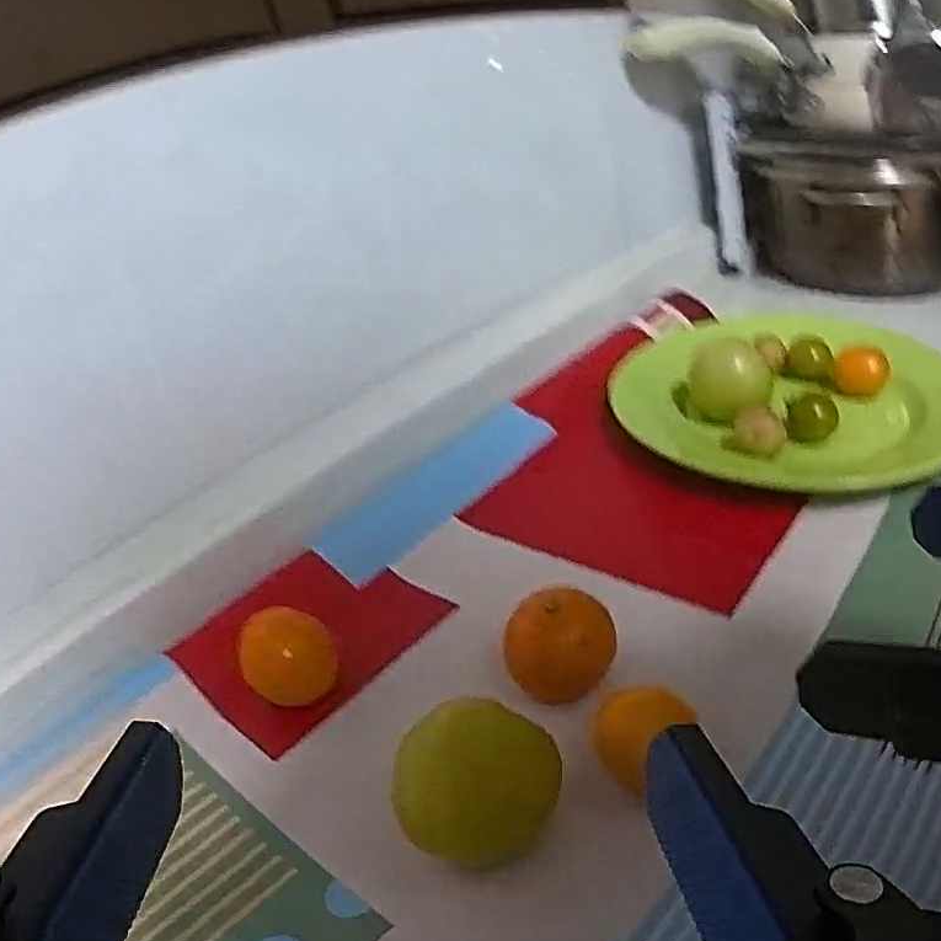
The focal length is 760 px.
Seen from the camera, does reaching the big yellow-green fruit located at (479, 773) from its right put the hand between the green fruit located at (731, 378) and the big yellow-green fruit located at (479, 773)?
Yes.

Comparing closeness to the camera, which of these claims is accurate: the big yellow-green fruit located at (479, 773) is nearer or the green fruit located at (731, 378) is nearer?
The big yellow-green fruit is nearer.

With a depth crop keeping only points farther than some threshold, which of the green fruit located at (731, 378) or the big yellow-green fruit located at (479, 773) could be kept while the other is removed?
The green fruit.

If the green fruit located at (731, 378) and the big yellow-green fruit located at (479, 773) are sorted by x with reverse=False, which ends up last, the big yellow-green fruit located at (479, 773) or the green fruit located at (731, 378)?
The green fruit.

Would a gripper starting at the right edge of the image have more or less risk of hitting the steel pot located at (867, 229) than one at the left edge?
More.

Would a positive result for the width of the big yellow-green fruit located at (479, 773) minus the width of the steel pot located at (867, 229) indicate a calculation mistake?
Yes.

